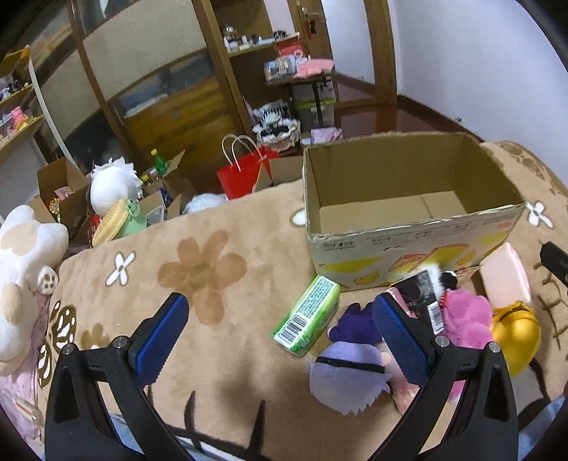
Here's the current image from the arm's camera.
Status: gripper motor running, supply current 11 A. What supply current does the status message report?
11 A
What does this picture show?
A two-fingered gripper reaches over a flower-patterned blanket holding an open cardboard box, a small packet and a pile of plush toys, with a cluttered room behind.
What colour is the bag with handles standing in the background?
The bag with handles is red.
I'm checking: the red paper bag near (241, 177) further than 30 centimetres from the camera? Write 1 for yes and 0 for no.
1
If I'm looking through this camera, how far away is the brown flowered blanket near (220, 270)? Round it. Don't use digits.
Twenty-nine centimetres.
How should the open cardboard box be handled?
Grip one of its thin walls gently so that the cardboard doesn't crush or bend.
